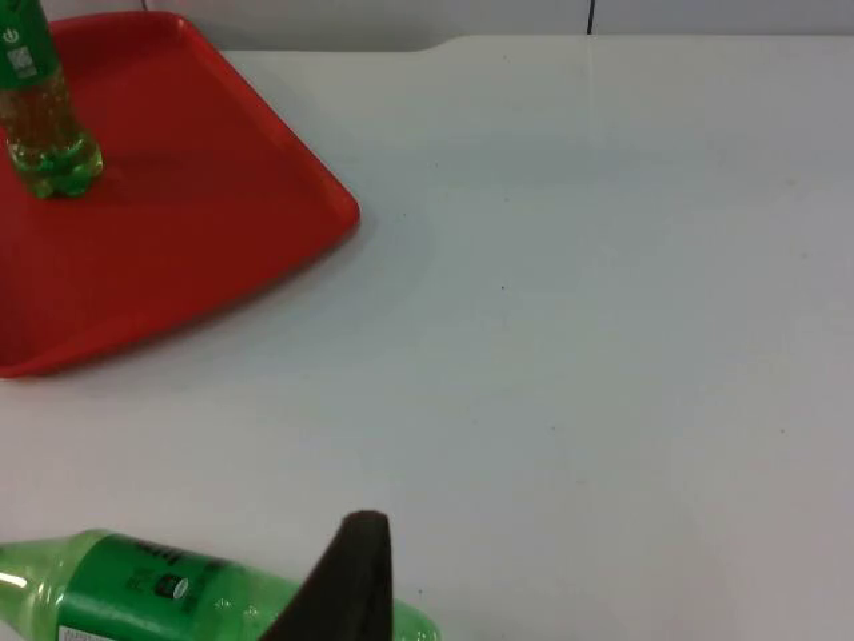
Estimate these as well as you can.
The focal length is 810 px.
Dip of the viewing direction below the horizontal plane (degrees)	48°
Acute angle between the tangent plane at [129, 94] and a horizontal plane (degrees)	0°
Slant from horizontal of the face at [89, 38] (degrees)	59°
